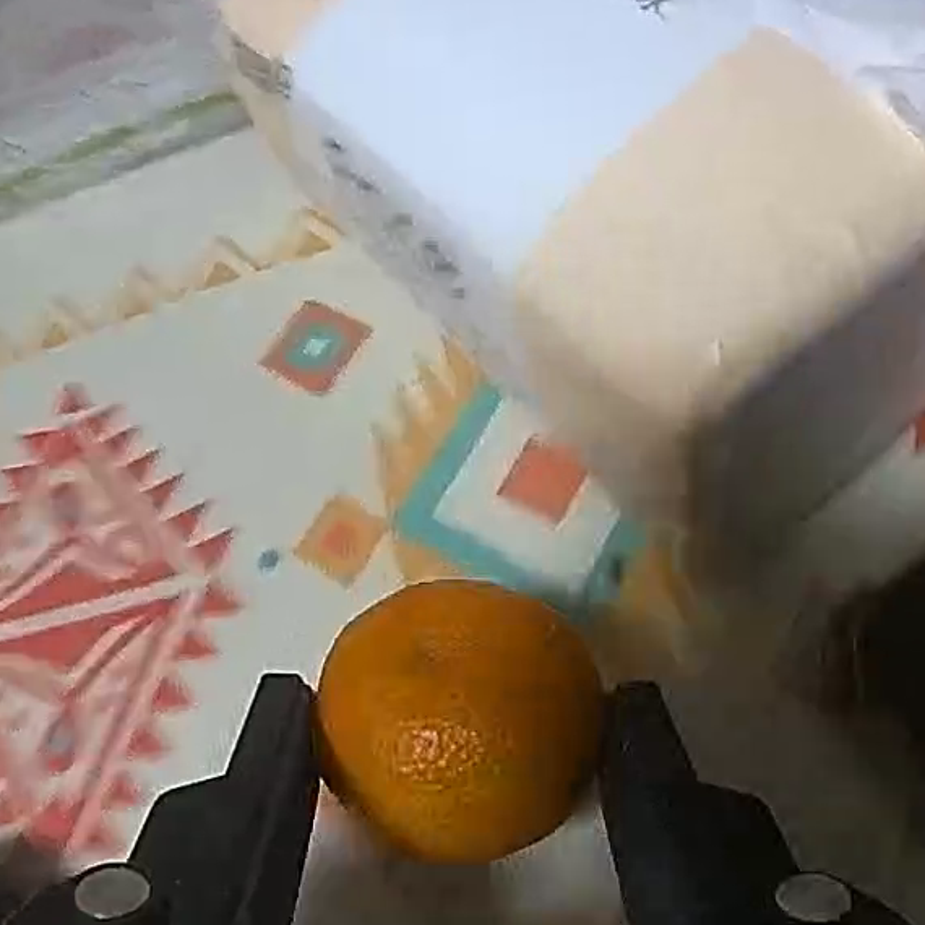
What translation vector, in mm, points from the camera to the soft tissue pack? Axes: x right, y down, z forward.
[28, -38, 117]
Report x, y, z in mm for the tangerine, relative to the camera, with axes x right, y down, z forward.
[1, 30, 107]
